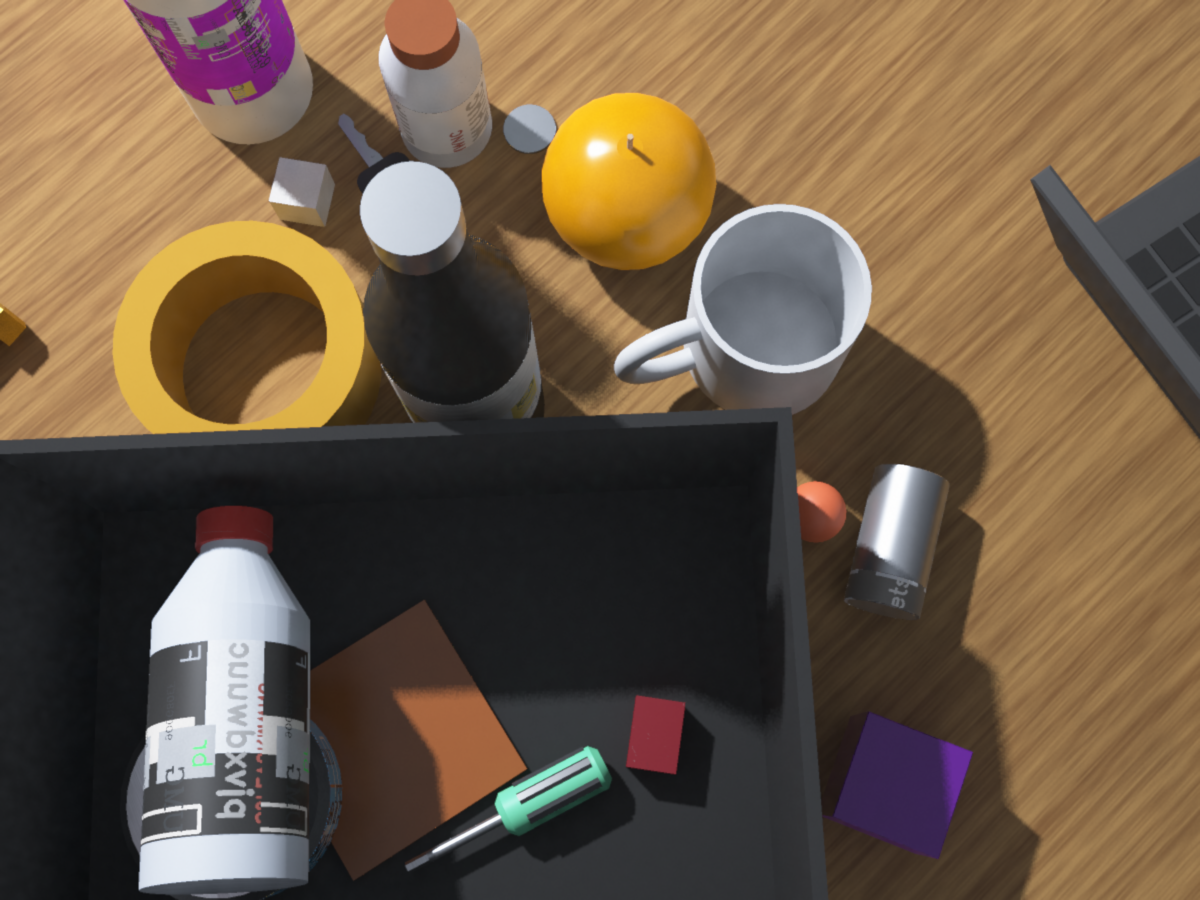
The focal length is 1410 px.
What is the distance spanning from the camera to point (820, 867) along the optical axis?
0.48 meters

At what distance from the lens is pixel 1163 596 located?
24.58 inches

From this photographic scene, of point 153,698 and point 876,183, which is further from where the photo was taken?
point 876,183

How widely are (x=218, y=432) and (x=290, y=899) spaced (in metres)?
0.21

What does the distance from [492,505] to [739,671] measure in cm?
13.2

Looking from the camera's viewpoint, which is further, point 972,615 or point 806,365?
point 972,615

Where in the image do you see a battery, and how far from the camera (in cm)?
(897,541), 59.7 cm

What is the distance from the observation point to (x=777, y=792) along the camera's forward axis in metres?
0.57

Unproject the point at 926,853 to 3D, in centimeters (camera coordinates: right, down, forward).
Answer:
(12.9, 16.0, 55.7)

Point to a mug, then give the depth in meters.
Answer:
(764, 312), 0.651 meters

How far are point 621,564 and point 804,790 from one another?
0.16 metres

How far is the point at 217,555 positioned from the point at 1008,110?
1.383 feet

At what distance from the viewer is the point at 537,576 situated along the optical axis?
625 millimetres

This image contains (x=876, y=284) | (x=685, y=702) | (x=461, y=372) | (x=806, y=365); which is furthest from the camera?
(x=876, y=284)

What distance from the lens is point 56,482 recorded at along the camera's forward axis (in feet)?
1.86

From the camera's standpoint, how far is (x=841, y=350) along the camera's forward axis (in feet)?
1.88

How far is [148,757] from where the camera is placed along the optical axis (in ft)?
1.71

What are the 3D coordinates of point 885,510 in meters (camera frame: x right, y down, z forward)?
(0.122, 0.026, 0.604)

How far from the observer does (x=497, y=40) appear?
0.69 metres
